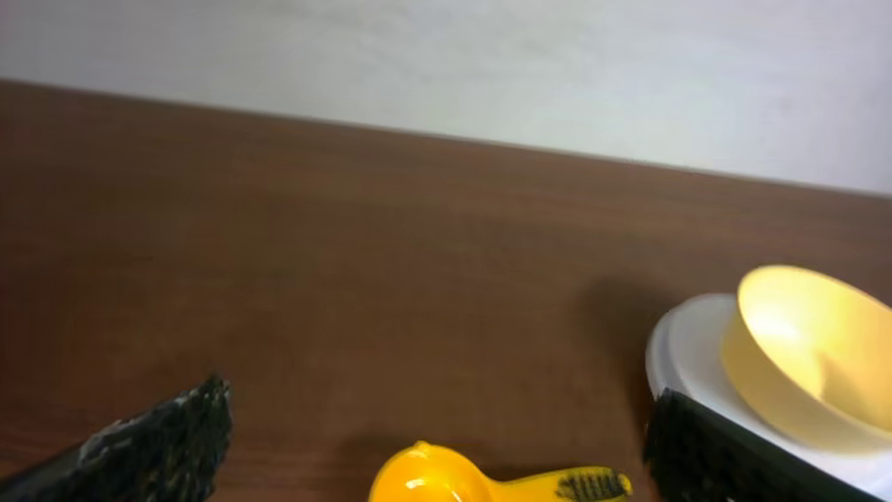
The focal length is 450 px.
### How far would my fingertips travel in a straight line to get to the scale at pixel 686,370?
Right now, the scale is 10.1 inches from the gripper tips.

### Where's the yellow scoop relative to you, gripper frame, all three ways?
My fingers reach the yellow scoop once I move 0.4 inches left, 5.4 inches down and 3.6 inches forward.

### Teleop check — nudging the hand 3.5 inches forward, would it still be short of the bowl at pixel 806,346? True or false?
true

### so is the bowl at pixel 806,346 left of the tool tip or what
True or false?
false

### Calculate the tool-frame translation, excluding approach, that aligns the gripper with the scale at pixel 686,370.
To line the gripper up with the scale at pixel 686,370 in its own frame, it should move 6.2 inches right and 4.9 inches down.

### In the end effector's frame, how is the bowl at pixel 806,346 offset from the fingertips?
The TCP reaches the bowl at pixel 806,346 after a tool-frame translation of 9.9 inches right, 4.9 inches down and 7.1 inches forward.

